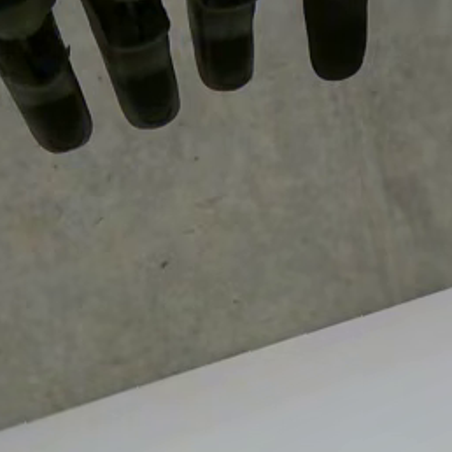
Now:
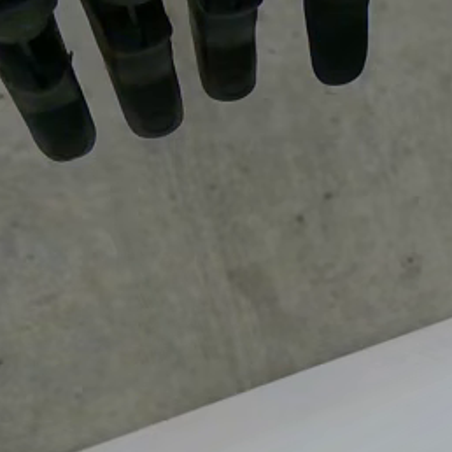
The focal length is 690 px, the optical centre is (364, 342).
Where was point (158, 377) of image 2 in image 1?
[312, 287]
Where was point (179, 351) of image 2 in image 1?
[333, 261]
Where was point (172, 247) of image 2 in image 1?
[331, 154]
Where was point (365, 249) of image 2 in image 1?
out of view
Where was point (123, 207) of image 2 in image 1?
[286, 110]
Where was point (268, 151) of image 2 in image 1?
[433, 53]
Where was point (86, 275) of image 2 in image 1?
[248, 180]
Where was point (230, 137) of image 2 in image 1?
[395, 37]
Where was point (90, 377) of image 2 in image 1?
[248, 283]
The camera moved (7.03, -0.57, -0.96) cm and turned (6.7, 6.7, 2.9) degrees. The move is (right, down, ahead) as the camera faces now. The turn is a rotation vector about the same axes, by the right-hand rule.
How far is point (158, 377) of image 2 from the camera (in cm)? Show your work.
Same point in image 1: (312, 287)
Lens distortion: small
Corrected for the turn = (312, 287) rotated by (-6.7, -6.7, -2.9) degrees = (229, 372)
Disparity in x = 229 - 158 = 71 px
Pixels from centre = 229 - 364 = -135 px
Depth = (focal length × move right - pixels from centre × move ahead) / disparity = (690 × 7.03 - (-135) × (-0.96)) / 71 = (4850.7 - 129.6) / 71 = 4721.1 / 71 = 66.5 cm
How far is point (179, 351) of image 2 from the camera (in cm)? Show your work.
Same point in image 1: (333, 261)
Lens distortion: small
Corrected for the turn = (333, 261) rotated by (-6.7, -6.7, -2.9) degrees = (250, 345)
Disparity in x = 250 - 179 = 71 px
Pixels from centre = 250 - 364 = -114 px
Depth = (focal length × move right - pixels from centre × move ahead) / disparity = (690 × 7.03 - (-114) × (-0.96)) / 71 = (4850.7 - 109.44) / 71 = 4741.26 / 71 = 66.8 cm
